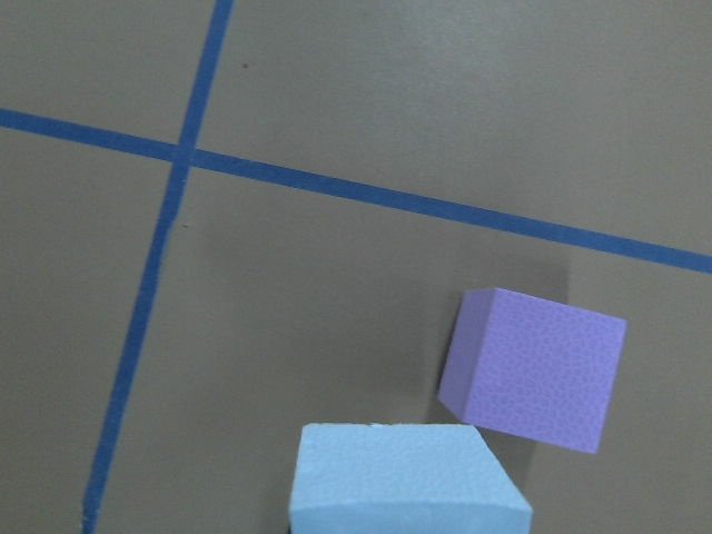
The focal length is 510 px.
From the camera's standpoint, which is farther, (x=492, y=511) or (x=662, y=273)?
(x=662, y=273)

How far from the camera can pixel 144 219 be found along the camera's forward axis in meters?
0.28

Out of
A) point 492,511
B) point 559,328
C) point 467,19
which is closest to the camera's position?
point 492,511

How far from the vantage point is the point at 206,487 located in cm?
27.5

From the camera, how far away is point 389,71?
293 mm

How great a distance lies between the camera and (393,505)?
120mm

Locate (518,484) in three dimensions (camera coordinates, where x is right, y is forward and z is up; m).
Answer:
(0.089, 0.279, -0.120)

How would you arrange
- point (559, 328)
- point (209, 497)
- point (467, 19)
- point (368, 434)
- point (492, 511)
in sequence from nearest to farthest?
point (492, 511) < point (368, 434) < point (559, 328) < point (209, 497) < point (467, 19)

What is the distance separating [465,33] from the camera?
0.29 m

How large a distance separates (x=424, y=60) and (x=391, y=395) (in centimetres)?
19.0

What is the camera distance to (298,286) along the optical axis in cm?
28.3

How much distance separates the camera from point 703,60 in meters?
0.30

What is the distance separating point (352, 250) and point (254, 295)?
0.06 metres

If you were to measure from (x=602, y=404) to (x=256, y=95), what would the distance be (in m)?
0.24

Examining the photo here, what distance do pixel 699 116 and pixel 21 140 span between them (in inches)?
15.13

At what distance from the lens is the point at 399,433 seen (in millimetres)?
161

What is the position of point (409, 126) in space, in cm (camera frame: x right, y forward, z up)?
(3.0, 29.1, 7.9)

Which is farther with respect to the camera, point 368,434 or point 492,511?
point 368,434

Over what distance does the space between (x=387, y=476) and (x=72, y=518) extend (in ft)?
0.74

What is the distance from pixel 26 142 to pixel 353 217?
0.18 metres

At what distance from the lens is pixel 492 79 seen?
0.29 meters

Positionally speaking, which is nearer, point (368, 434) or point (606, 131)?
point (368, 434)

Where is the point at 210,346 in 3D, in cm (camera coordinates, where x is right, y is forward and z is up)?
(-7.9, 28.0, -4.4)
